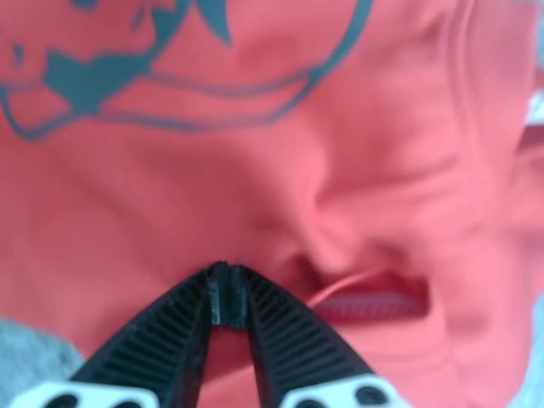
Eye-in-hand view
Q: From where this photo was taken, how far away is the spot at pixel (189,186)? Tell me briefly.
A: In this image, the depth of the spot at pixel (189,186) is roughly 13 centimetres.
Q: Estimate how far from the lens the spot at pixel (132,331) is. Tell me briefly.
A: In camera coordinates, the spot at pixel (132,331) has a depth of 9 centimetres.
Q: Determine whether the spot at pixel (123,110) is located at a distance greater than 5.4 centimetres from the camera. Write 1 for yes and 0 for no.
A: 1
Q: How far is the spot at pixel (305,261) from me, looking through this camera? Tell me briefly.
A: From the viewpoint of this photo, the spot at pixel (305,261) is 13 centimetres away.
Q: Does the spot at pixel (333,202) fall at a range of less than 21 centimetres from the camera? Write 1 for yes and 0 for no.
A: 1
